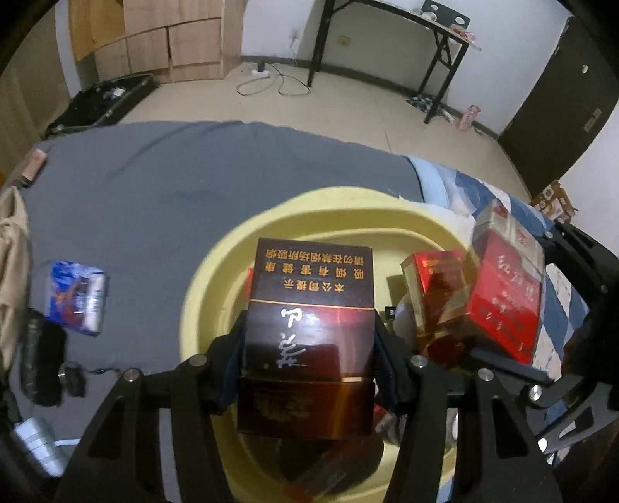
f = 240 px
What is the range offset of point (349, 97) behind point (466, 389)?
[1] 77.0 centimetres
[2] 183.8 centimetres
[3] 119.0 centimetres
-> 3
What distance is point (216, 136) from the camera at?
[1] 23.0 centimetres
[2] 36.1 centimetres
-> 1
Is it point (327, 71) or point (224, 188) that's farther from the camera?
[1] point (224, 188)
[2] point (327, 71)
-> 2
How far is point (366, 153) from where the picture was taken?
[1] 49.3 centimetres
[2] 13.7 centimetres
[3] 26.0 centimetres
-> 3
